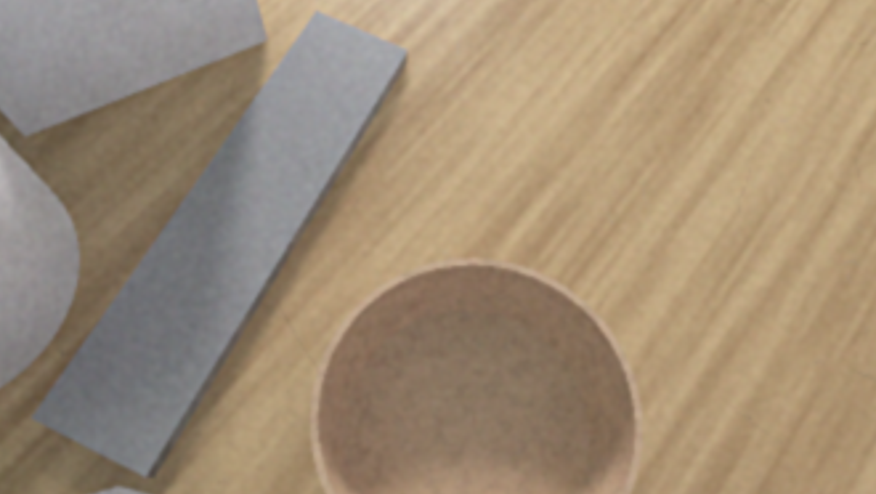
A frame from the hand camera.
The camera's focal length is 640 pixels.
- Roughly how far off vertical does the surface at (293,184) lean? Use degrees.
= 90
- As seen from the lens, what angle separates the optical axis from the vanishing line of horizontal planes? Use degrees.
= 65
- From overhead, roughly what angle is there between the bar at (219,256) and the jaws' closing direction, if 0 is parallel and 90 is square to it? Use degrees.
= 64
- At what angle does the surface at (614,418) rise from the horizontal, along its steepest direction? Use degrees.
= 82
